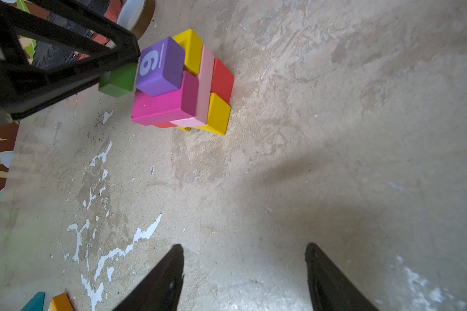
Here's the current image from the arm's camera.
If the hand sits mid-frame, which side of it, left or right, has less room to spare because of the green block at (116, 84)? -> left
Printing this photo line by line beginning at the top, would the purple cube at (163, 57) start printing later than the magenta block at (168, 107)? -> no
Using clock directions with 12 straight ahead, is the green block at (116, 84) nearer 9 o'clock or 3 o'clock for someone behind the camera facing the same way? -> 9 o'clock
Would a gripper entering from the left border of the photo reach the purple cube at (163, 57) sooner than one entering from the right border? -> yes
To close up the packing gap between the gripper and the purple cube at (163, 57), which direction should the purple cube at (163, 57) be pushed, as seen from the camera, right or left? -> right
